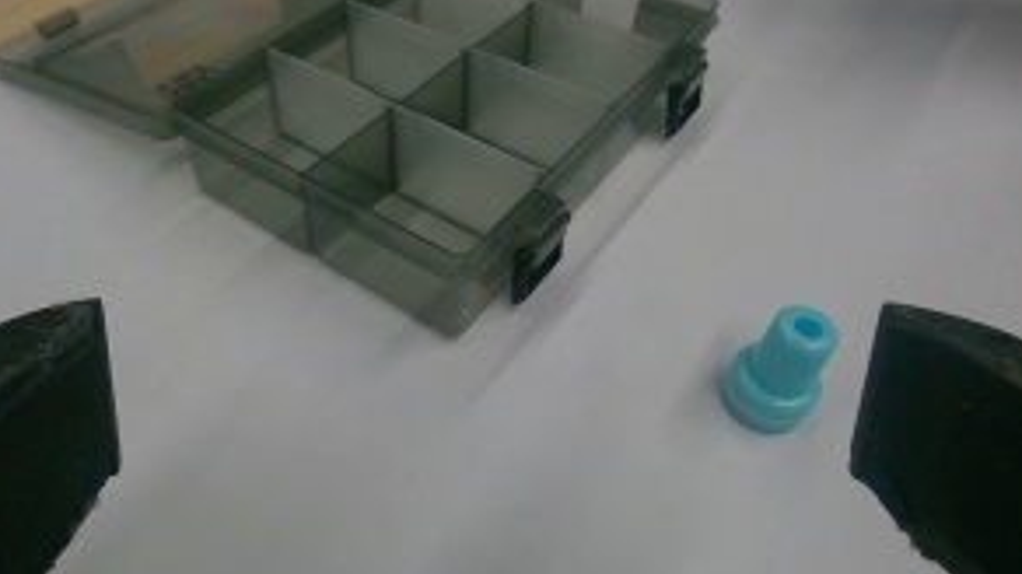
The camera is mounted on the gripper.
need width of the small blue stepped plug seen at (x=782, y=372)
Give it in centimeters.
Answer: 2.5 centimeters
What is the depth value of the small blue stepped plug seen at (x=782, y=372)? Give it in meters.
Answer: 0.216 meters
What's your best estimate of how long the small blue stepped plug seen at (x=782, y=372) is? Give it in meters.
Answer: 0.040 meters
